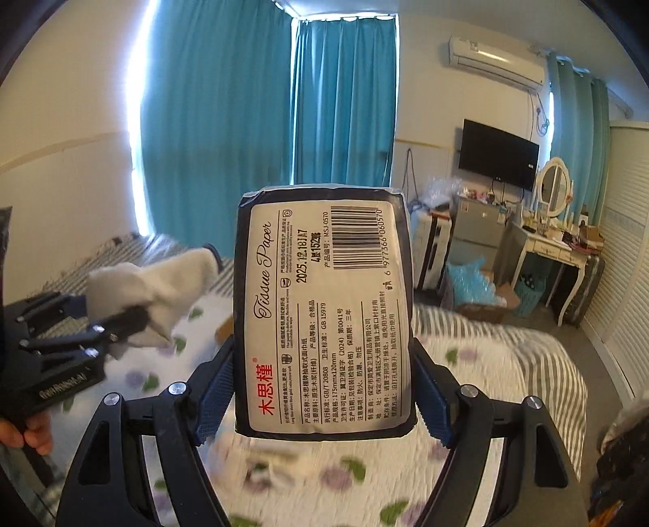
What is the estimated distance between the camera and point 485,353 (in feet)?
1.311

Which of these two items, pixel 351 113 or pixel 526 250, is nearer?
pixel 526 250

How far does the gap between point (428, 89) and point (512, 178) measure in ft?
3.272

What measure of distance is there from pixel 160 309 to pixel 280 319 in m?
0.116

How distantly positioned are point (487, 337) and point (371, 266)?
0.501 m

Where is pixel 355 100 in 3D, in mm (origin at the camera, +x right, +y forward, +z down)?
(268, 1762, -1467)

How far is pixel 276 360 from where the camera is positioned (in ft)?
0.305

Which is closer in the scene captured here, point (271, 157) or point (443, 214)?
point (443, 214)

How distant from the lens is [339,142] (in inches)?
78.24

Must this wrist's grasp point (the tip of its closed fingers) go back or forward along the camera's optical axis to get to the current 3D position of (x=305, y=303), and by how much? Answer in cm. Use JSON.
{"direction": "back", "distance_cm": 3.0}

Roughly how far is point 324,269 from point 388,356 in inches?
1.73

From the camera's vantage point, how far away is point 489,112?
136.9 centimetres

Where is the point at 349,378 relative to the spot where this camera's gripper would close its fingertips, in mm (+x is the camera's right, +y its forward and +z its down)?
(9, -39, 4)

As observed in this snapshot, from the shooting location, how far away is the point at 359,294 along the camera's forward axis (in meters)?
0.101

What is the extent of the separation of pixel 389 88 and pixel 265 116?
1087 mm

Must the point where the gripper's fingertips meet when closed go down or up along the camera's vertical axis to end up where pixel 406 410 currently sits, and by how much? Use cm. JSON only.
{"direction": "down", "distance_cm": 1.9}

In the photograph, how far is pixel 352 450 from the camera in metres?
0.295

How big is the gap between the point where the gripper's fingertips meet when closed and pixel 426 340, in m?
0.414

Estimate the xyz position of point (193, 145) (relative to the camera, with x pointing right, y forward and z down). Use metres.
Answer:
(-0.700, 1.090, -0.682)

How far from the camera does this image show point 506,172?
1499 millimetres

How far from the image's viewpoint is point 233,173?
4.814 feet

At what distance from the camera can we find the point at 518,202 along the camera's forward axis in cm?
157.4

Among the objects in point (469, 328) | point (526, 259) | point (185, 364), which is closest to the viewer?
point (185, 364)

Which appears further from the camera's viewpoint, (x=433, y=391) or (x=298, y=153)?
(x=298, y=153)

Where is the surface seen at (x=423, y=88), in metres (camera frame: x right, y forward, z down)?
(0.812, 1.505, -1.494)

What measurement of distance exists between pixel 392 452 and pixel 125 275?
1.268ft

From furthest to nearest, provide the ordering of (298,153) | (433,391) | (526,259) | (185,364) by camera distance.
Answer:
(298,153), (526,259), (185,364), (433,391)
